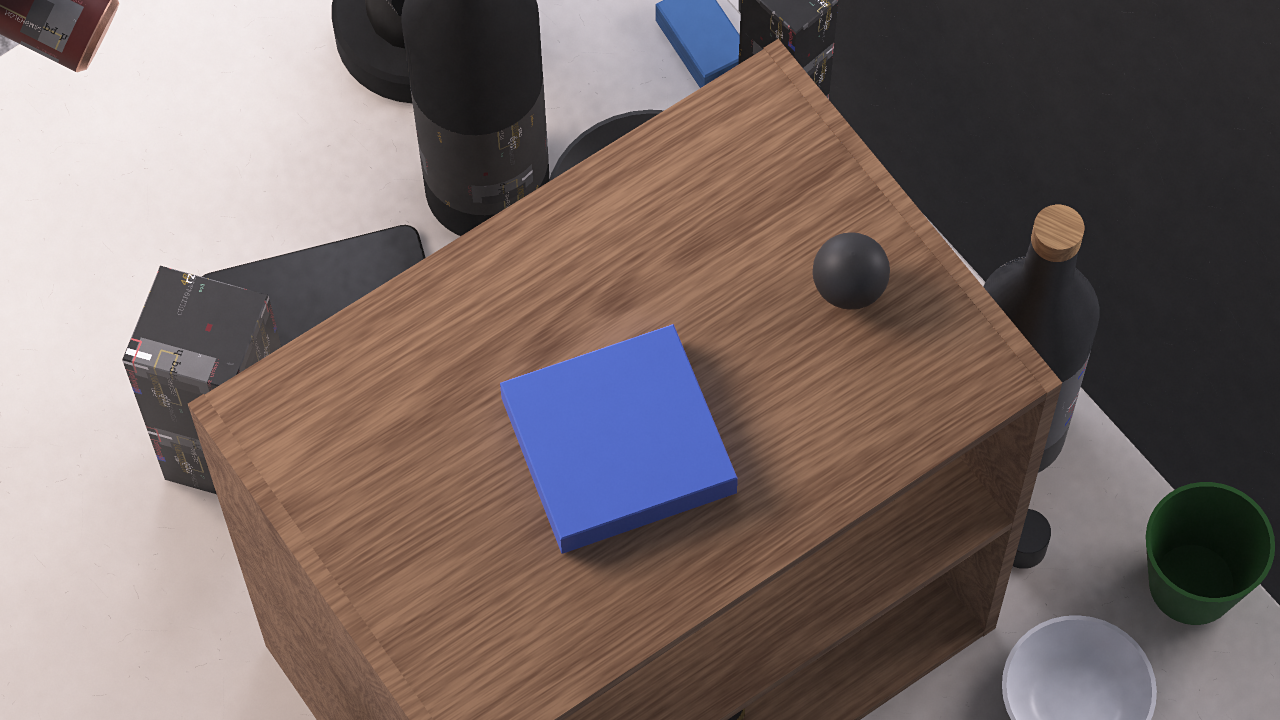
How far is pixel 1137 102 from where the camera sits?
8.378 feet

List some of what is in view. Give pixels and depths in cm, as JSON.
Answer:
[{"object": "cup", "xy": [1206, 551], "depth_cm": 220.1}, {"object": "ball", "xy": [851, 271], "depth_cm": 180.6}]

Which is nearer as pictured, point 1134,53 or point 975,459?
point 975,459

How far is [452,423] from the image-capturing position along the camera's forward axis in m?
1.814

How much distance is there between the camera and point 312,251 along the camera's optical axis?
229.2cm

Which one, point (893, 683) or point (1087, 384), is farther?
point (1087, 384)

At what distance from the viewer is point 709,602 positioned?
1.770 m

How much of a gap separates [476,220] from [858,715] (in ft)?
1.423

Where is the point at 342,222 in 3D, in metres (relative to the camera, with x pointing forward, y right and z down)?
(2.310, -0.208, -0.096)

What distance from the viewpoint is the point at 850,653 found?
216.5 cm

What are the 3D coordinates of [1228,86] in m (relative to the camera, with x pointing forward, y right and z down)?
(2.411, 0.429, -0.199)

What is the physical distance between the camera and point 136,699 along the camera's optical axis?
2.166 metres

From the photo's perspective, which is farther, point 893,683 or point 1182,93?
point 1182,93

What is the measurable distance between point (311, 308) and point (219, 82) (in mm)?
197

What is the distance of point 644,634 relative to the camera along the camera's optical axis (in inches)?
69.38

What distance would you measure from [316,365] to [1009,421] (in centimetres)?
38.4

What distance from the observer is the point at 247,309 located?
206.5 cm

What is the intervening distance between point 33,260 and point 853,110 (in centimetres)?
100.2
